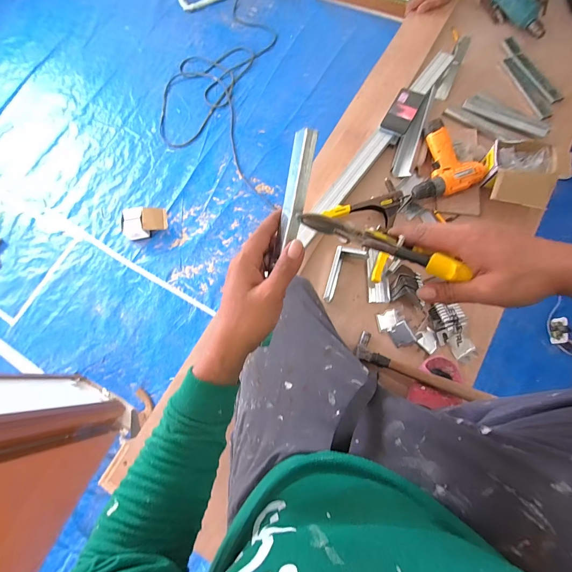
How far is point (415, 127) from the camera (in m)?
0.85
